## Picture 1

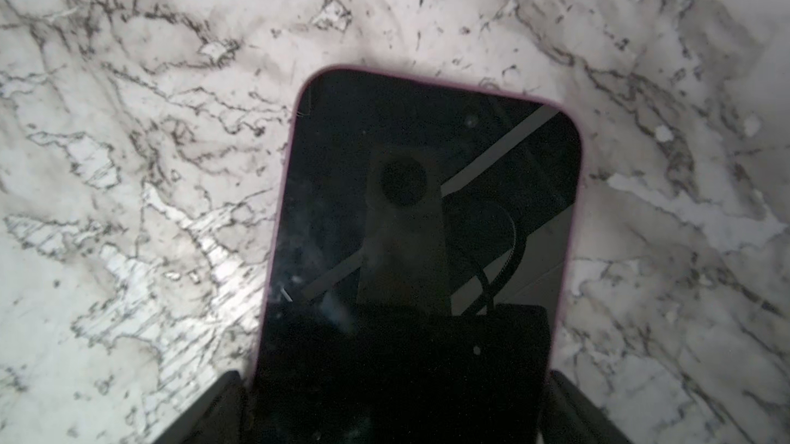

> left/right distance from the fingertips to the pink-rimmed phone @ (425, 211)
right: 0.9cm
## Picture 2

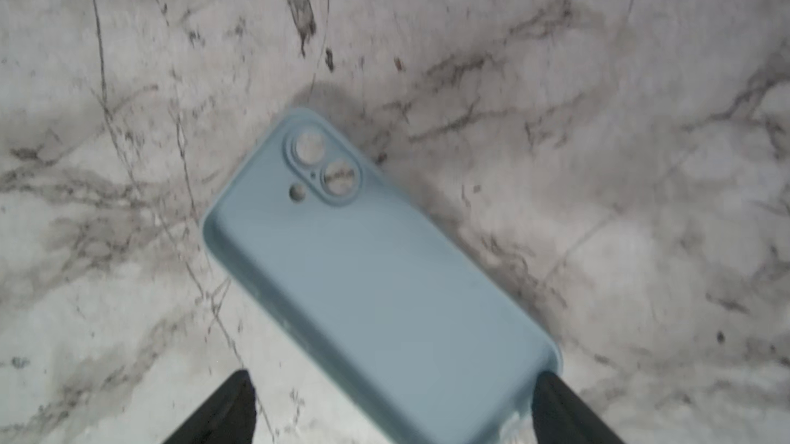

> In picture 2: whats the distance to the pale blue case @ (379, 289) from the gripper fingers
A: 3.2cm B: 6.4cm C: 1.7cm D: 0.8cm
B
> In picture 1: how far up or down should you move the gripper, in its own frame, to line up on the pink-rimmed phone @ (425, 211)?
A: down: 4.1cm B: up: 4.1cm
B
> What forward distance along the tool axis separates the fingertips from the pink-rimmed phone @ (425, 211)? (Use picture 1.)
1.8cm
